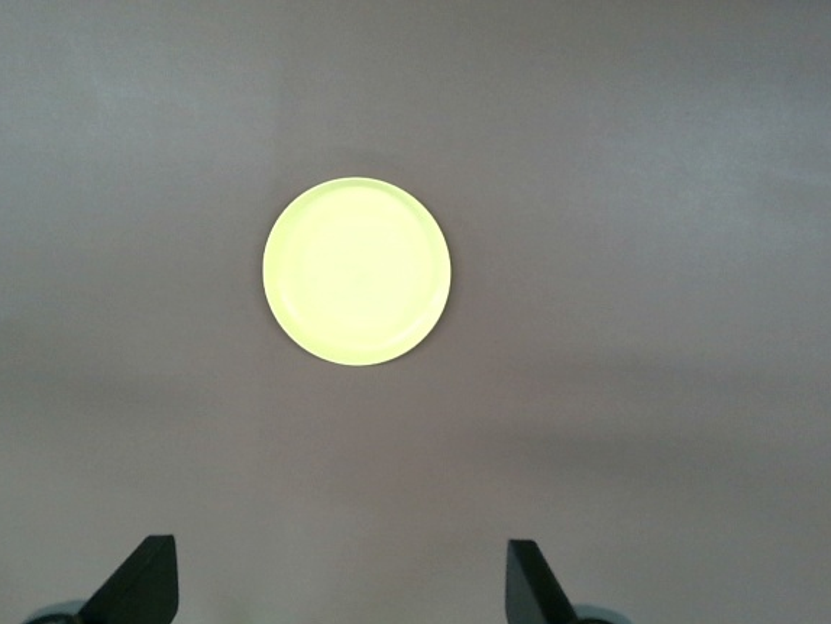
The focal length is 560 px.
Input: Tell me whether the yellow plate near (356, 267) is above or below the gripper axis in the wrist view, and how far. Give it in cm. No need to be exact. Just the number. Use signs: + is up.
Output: +10
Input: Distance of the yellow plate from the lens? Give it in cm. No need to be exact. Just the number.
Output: 57
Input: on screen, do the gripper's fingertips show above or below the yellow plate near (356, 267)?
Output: below
